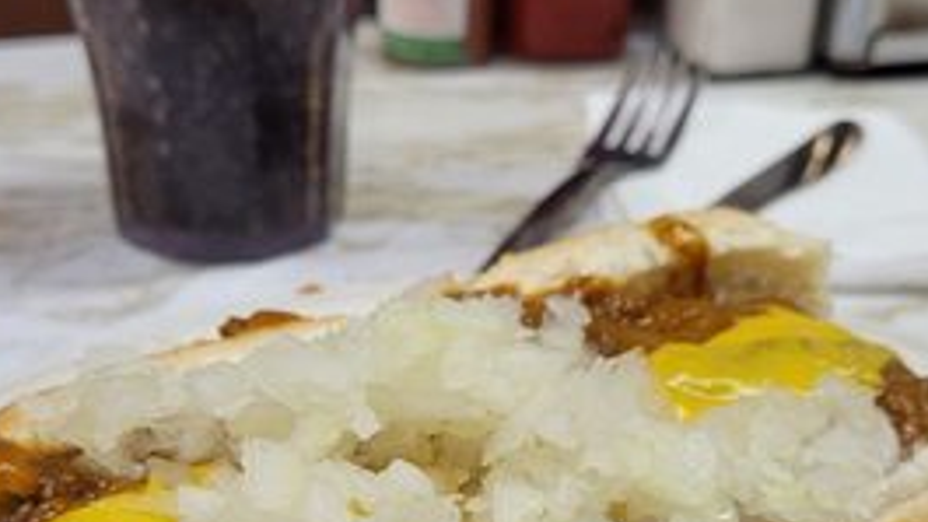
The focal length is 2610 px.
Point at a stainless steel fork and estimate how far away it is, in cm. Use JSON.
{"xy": [618, 141], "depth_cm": 56.4}
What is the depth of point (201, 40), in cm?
48.4
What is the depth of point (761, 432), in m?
0.34
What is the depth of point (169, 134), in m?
0.50
